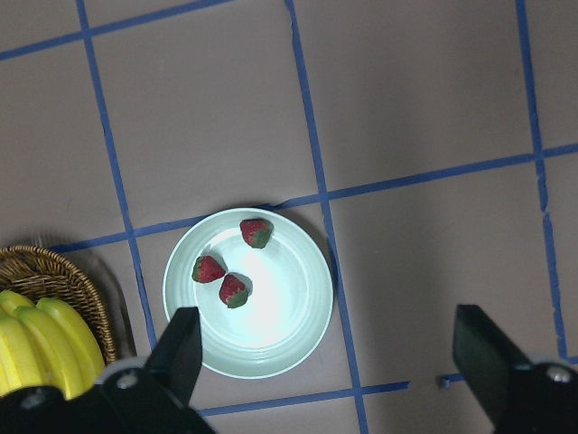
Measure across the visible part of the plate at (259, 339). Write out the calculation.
Actual span ≈ 19.7 cm
Opposite edges: (197, 224), (303, 359)
Apparent span = √((303 − 197)² + (359 − 224)²) = 172 px
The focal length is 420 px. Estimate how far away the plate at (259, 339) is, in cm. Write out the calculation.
Depth = focal length × actual span ÷ apparent span = 420 × 19.7 ÷ 172 = 48.1 cm
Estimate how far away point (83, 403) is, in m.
0.10
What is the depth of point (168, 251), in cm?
50.7
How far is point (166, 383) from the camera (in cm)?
10.8
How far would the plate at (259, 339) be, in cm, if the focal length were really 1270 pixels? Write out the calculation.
Depth = focal length × actual span ÷ apparent span = 1270 × 19.7 ÷ 172 = 145.5 cm
